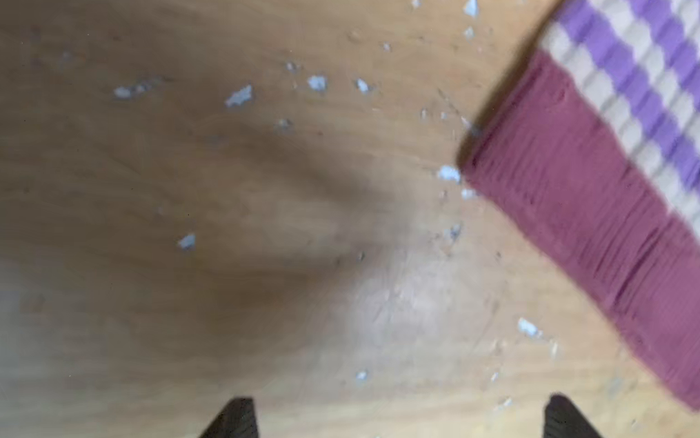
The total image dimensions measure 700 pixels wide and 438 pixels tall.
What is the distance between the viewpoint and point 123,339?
12.0 centimetres

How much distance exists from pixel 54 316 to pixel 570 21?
0.513 ft

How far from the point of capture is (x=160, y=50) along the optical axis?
0.345 ft

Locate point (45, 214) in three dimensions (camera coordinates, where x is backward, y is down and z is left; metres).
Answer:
(-0.108, -0.002, 0.067)

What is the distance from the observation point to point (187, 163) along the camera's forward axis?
113mm

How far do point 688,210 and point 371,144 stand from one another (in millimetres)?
128

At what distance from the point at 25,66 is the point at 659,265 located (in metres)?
0.196

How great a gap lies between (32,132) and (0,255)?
0.026 m

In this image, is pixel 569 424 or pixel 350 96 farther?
pixel 350 96

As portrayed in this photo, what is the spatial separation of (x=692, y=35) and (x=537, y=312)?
10.5cm

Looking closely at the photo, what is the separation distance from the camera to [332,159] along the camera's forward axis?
0.123 meters

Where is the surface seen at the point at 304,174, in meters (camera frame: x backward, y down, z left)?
(-0.122, -0.011, 0.011)

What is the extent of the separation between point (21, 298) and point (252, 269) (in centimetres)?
5.0

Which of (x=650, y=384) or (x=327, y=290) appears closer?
(x=327, y=290)

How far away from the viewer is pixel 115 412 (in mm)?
124

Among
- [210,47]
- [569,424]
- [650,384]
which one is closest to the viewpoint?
[569,424]

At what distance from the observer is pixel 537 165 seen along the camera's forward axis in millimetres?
140

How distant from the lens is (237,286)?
125 millimetres

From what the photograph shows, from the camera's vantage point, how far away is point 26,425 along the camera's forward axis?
0.391 feet

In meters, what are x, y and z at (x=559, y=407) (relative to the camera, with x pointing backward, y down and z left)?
(-0.088, 0.032, -0.039)

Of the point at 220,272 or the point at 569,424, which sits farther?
the point at 220,272

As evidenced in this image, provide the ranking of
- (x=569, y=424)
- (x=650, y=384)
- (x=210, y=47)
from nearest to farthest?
(x=569, y=424) → (x=210, y=47) → (x=650, y=384)

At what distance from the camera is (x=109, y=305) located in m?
0.117
